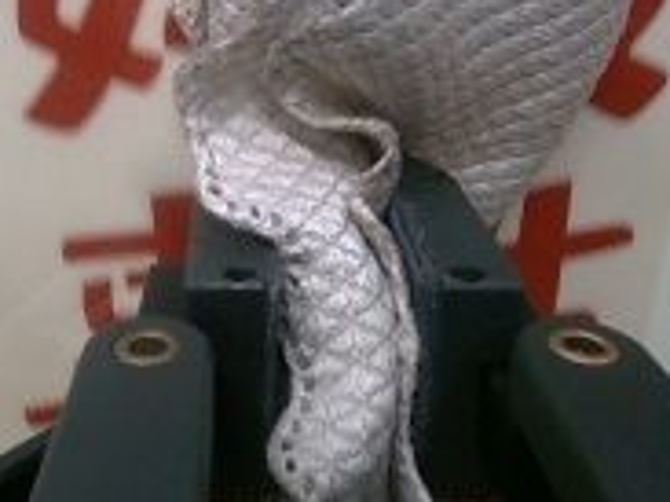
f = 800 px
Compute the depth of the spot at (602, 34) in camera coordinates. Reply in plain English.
Relative to the camera, the spot at (602, 34) sits at a depth of 9.5 cm.
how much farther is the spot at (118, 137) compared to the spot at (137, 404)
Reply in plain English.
The extra depth of the spot at (118, 137) over the spot at (137, 404) is 2.1 cm.
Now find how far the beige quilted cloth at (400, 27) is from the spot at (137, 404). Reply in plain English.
Measured point to point, the spot at (137, 404) and the beige quilted cloth at (400, 27) are 4.8 cm apart.
